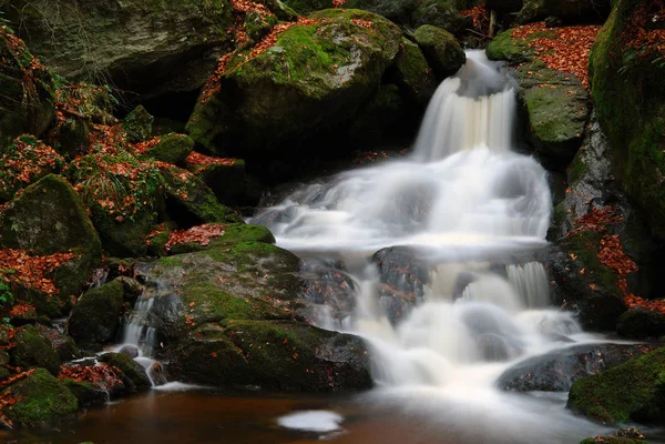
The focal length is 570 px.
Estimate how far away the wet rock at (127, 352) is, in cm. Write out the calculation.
Endpoints: (121, 347), (138, 355)
Physical size ≈ 22.2 cm
Size in pixels = sqrt((138 - 121)^2 + (355 - 347)^2) = 19 px
Depth = focal length * physical size / size in pixels = 570 * 22.2 / 19 = 666.0 cm
